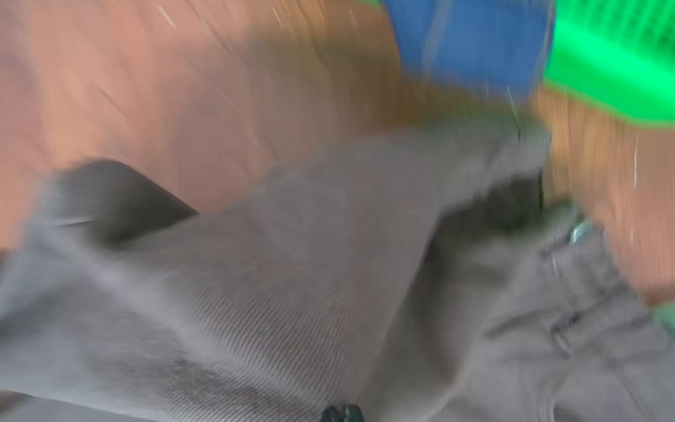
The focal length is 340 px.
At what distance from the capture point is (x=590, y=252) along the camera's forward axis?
206mm

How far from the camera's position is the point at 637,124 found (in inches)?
8.91

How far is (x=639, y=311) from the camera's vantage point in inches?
7.81

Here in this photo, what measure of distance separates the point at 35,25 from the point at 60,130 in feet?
0.227

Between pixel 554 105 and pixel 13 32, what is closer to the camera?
pixel 554 105

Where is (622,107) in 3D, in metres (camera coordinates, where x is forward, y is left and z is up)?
(0.208, -0.177, 0.059)

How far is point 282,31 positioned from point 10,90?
201 mm

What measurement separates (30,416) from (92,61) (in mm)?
251

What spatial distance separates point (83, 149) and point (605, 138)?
1.206 feet

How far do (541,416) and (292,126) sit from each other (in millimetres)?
248

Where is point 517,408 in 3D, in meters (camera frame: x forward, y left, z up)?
(0.208, -0.119, -0.122)

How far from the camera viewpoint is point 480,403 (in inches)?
8.24

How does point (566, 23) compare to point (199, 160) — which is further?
point (199, 160)

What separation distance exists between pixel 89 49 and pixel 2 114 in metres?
0.079

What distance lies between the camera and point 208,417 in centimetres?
10.1

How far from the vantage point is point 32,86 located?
0.834 ft

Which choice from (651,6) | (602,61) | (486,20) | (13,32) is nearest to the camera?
(486,20)

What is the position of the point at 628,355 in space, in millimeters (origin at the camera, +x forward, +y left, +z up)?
(197, -182, -84)

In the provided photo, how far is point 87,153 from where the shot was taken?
252 millimetres

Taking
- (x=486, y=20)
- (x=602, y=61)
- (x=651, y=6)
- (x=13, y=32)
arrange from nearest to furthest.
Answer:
(x=486, y=20), (x=602, y=61), (x=651, y=6), (x=13, y=32)

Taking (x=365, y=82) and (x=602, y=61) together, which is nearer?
(x=602, y=61)

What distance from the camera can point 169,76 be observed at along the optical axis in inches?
9.76

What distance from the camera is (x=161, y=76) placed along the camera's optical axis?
0.814ft
